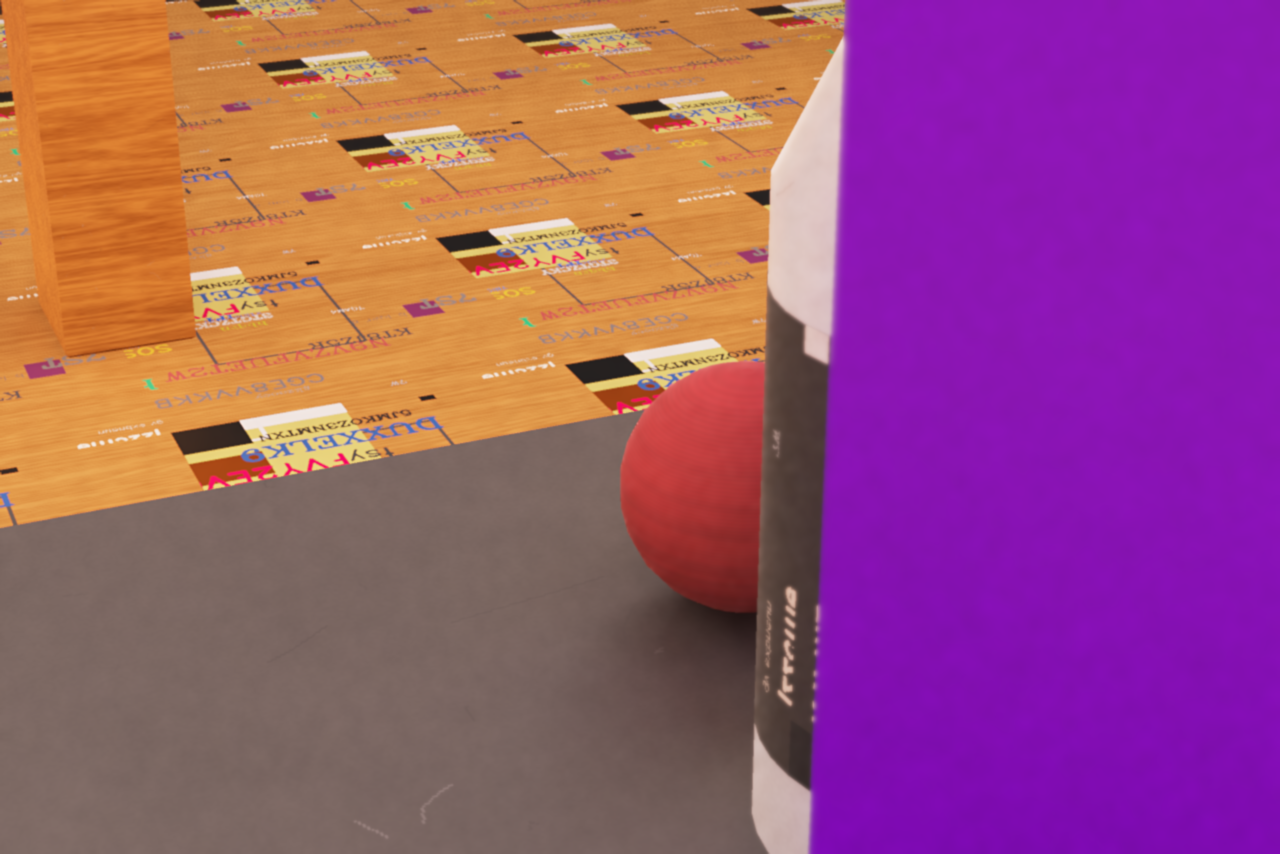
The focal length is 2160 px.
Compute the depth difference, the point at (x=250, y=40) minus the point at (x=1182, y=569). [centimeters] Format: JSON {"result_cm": 312.6}
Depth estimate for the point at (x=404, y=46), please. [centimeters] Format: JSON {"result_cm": 325.8}
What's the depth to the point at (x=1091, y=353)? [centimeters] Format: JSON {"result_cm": 15.8}
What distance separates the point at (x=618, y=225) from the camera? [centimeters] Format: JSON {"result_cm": 255.2}
